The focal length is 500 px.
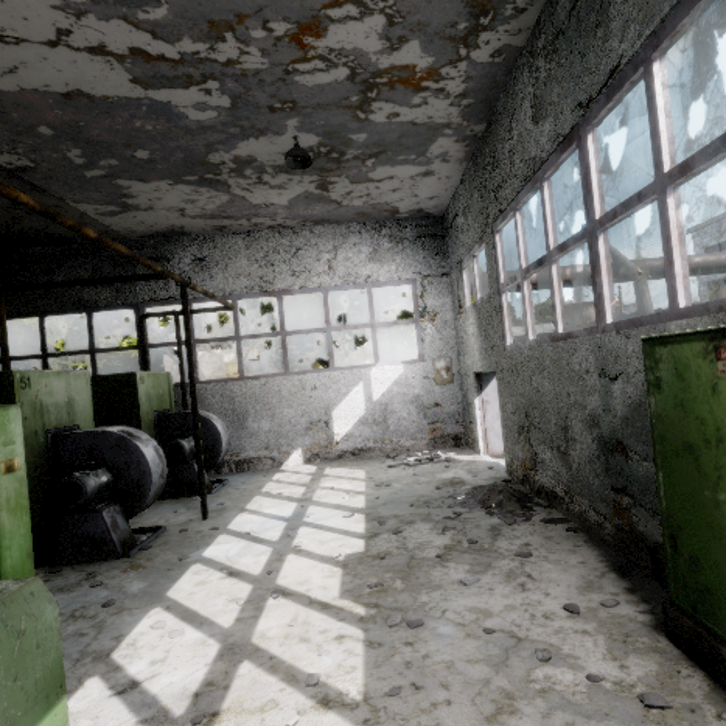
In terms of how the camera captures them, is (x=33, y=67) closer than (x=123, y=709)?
No

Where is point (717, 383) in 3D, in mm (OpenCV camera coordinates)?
(2309, 131, 3069)

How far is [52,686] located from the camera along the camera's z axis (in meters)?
3.25

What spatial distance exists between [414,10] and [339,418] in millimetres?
10423

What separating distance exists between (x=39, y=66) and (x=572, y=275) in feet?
45.9

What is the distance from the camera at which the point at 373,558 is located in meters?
6.51

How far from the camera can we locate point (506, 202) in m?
8.59

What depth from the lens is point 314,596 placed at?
5.61m

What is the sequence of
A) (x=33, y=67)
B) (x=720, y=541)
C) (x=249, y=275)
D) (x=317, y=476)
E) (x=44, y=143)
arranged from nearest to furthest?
(x=720, y=541)
(x=33, y=67)
(x=44, y=143)
(x=317, y=476)
(x=249, y=275)

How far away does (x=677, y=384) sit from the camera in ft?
11.5

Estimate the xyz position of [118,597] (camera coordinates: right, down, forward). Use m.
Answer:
(-2.95, 2.86, 6.31)

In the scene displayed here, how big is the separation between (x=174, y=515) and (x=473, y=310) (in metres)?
7.92

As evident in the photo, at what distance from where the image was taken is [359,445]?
14574 mm

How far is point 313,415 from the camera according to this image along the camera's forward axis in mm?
14608

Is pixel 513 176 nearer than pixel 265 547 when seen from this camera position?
No

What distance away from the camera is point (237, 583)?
626 centimetres

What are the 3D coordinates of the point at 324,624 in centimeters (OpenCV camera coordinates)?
(-37, 257, 494)

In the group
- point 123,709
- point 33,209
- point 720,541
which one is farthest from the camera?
point 33,209

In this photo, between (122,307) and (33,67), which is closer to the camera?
(33,67)

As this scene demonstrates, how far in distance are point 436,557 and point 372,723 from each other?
2.97 meters

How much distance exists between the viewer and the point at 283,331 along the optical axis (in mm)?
14716

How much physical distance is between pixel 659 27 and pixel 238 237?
486 inches

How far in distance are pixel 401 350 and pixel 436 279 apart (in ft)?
74.5
